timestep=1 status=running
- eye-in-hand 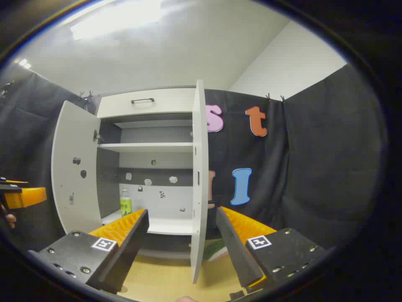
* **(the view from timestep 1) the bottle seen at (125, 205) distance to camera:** 609 mm
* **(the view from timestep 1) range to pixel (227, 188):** 948 mm
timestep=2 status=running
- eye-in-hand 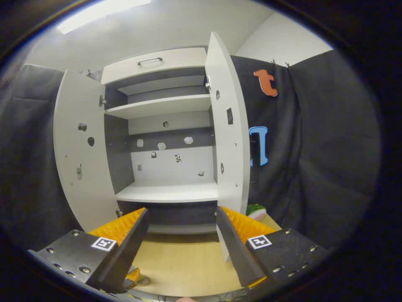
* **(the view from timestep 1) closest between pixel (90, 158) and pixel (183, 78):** Pixel (90, 158)
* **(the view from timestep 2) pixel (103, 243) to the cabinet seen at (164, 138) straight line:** 773 mm
